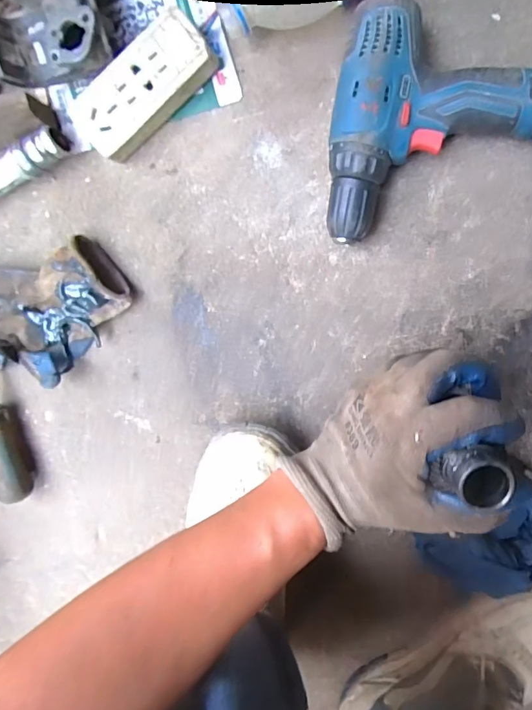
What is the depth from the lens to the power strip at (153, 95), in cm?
39.1
